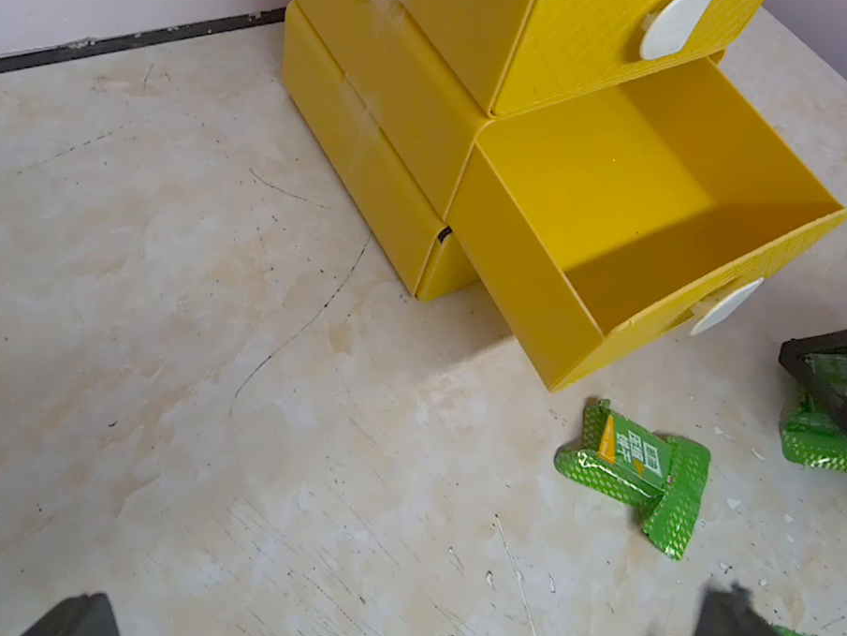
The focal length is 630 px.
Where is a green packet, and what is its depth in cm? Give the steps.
Pixel: (649, 470)
Endpoints: (581, 437), (699, 509)
Span in the image = √((699 − 581)² + (509 − 437)²) = 138 px
Physical span ≈ 7.6 cm
Depth = focal length × physical span / span in the image = 630 × 7.6 / 138 = 34.7 cm
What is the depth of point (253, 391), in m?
0.354
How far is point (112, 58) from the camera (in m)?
0.466
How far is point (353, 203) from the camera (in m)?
0.438
